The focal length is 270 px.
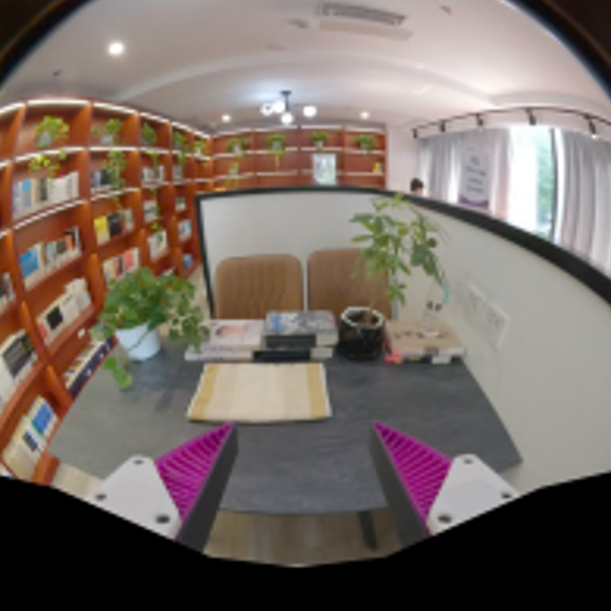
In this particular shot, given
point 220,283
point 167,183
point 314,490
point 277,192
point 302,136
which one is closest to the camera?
point 314,490

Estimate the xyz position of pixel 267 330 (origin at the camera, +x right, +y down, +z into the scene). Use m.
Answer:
(-0.107, 0.071, 0.775)

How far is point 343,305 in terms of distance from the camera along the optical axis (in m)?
1.367

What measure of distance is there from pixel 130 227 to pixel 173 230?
0.918 m

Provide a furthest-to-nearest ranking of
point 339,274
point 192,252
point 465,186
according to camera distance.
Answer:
1. point 192,252
2. point 339,274
3. point 465,186

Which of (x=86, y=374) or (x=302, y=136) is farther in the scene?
(x=302, y=136)

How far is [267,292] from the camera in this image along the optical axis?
4.151 feet

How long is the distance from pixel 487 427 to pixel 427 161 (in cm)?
463.5

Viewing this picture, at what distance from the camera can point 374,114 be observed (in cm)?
338.9

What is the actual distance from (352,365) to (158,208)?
334.4 cm

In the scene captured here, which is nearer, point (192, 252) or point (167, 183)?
point (167, 183)

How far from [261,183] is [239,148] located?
0.795m

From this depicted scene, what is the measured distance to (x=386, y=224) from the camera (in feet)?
2.145

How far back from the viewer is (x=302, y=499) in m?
0.405

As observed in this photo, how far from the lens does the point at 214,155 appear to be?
4.296 metres

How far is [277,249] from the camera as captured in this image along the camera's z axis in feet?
5.761

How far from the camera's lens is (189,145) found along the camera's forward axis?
3.372m

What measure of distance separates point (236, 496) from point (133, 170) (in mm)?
2846

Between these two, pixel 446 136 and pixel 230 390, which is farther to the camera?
pixel 446 136

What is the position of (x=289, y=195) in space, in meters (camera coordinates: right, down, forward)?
(-0.095, -0.691, 1.630)

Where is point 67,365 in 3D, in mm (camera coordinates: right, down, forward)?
(-1900, 447, 1505)

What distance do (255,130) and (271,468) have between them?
5.096m

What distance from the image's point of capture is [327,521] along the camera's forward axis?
91.3 centimetres
